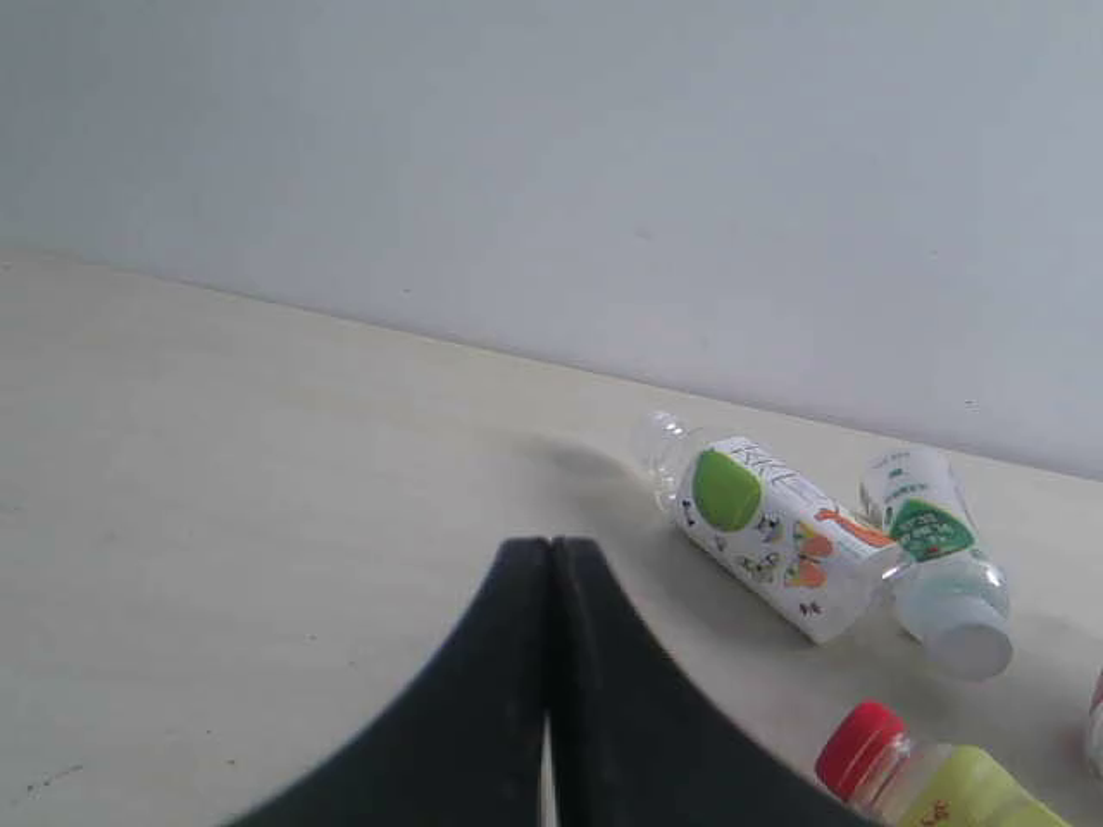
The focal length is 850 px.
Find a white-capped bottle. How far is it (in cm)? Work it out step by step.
Position in the image: (798, 550)
Endpoints: (718, 560), (791, 469)
Size in pixels = sqrt((791 - 718)**2 + (560 - 469)**2) = 117 px
Actual size ~ 6.7 cm
Distance from the camera = focal length * actual size / size in pixels = 850 * 6.7 / 117 = 48.7 cm
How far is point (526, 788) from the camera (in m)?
0.06
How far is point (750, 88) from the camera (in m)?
0.64
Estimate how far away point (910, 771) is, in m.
0.32
